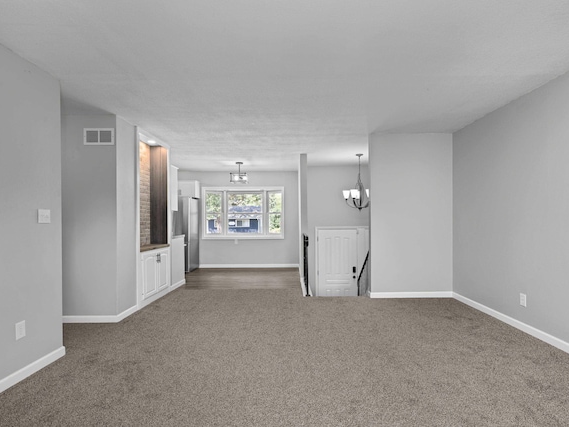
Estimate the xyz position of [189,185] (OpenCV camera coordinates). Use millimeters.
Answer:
(-2384, -704, 10071)

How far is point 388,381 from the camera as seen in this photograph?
2.87 metres

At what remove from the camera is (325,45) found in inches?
113

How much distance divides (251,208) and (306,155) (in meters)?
3.17

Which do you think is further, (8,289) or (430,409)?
(8,289)

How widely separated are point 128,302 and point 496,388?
13.6 feet

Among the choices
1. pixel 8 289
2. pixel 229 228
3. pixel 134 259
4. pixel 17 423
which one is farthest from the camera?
pixel 229 228

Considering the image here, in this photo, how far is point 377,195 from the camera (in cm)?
592

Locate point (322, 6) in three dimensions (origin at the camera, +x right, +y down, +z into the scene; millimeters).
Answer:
(224, -1219, 2346)

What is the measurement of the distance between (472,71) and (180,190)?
25.6 feet

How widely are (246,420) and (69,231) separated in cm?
344

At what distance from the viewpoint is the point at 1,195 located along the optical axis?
2.85 meters

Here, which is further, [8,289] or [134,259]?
[134,259]

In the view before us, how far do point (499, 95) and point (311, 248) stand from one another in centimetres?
526

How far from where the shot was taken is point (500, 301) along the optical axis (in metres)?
4.55

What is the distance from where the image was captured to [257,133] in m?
5.77

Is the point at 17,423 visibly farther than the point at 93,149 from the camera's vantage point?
No

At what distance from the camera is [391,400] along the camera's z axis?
2.56 meters

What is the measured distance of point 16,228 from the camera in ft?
9.85

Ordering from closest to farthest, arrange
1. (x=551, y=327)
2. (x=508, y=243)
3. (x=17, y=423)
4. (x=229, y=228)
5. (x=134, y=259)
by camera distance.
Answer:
(x=17, y=423) < (x=551, y=327) < (x=508, y=243) < (x=134, y=259) < (x=229, y=228)

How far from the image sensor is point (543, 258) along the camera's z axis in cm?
377

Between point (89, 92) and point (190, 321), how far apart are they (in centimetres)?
271

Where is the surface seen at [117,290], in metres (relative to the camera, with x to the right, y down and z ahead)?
(-1.96, 0.91, 4.73)
